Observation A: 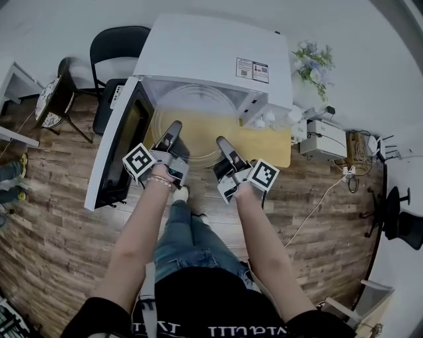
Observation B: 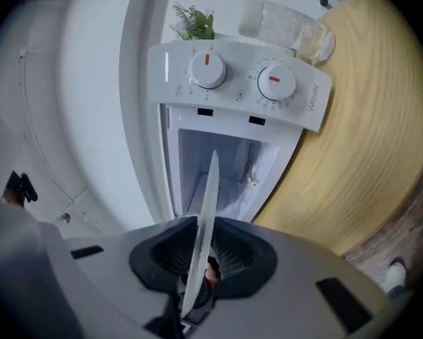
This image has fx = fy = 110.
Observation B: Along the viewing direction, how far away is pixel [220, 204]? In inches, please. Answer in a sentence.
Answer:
The camera is 16.7in from pixel [220, 204].
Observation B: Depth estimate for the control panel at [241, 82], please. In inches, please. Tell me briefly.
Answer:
Somewhere near 3.9in.
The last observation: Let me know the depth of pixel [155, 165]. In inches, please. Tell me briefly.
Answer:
About 34.5in from the camera.
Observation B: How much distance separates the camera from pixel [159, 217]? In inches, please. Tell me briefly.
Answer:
About 53.3in.
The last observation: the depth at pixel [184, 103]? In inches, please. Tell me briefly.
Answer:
Roughly 4.7in.
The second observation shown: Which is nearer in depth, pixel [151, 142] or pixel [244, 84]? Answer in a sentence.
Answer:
That's pixel [244, 84].
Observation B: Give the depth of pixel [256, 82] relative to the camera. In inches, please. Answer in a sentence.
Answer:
It's roughly 3.8in from the lens.
